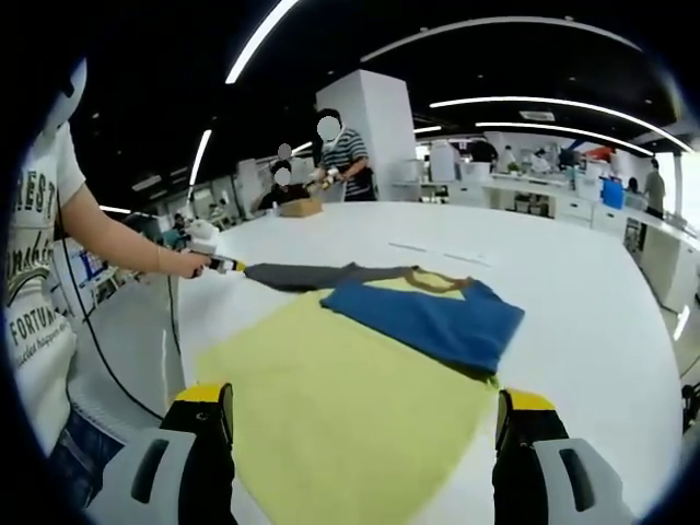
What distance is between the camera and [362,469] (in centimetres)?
14.8

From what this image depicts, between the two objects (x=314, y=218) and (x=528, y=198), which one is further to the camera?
(x=528, y=198)

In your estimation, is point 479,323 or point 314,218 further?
point 314,218

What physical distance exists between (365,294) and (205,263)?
0.385 metres

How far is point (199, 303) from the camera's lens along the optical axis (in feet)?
1.602

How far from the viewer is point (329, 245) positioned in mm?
702

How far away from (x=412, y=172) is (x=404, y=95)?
168.1 cm

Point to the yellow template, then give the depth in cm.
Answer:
(350, 405), 21.2 cm

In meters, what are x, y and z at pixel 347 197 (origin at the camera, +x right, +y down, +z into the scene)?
(-0.112, -0.635, 1.669)

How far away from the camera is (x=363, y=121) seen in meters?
2.575

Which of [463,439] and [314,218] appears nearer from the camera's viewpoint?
[463,439]

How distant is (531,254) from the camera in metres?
0.452

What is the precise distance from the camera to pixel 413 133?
3083mm

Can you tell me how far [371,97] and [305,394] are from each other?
11.344 ft

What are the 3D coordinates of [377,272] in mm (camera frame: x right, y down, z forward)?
(32, -18, 473)

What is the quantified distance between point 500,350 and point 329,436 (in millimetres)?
208

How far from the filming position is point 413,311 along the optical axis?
12.81 inches

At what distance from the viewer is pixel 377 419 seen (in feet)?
0.634
